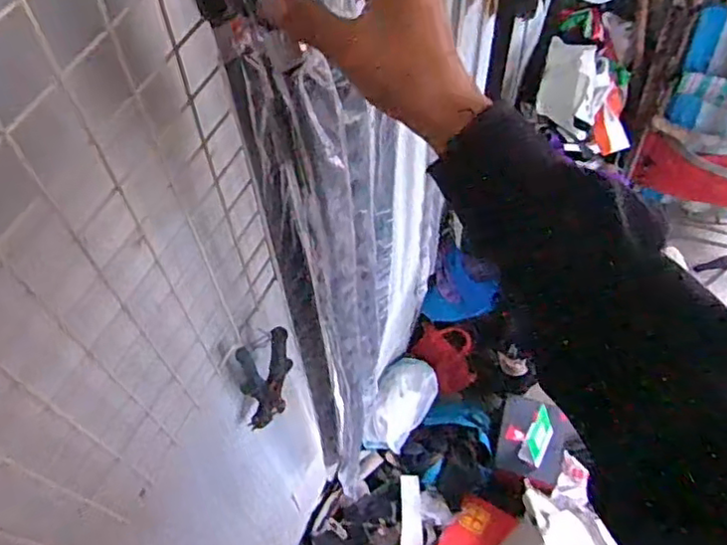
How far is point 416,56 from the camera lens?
380 mm

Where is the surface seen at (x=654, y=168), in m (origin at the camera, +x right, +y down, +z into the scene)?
(1.108, -0.395, 2.464)

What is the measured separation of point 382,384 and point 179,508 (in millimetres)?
1037

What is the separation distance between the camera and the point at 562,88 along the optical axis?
1853mm

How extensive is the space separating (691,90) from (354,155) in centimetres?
195.6

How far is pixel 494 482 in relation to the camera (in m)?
1.695

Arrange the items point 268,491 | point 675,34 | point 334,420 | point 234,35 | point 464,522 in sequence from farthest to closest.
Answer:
point 675,34 > point 464,522 > point 268,491 > point 334,420 > point 234,35

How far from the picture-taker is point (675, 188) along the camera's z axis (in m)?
2.420

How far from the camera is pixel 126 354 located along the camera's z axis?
62.7 centimetres

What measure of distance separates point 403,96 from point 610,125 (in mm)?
1956

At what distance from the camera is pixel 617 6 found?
2292 millimetres

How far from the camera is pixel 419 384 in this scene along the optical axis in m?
1.888

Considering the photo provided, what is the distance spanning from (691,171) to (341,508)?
1.719 metres

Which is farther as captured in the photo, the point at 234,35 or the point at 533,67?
the point at 533,67

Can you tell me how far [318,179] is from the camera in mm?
528

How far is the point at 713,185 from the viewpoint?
2.318 m

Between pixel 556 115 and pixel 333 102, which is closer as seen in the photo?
pixel 333 102

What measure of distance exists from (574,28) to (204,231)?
7.160 feet

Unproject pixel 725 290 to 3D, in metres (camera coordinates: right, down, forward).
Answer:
(1.353, 0.069, 2.428)

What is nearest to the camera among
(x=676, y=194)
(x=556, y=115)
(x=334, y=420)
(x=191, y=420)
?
(x=191, y=420)

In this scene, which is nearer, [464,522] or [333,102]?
[333,102]

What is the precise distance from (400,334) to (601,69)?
43.55 inches

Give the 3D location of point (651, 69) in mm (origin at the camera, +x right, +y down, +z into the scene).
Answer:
(1030, -727, 2315)
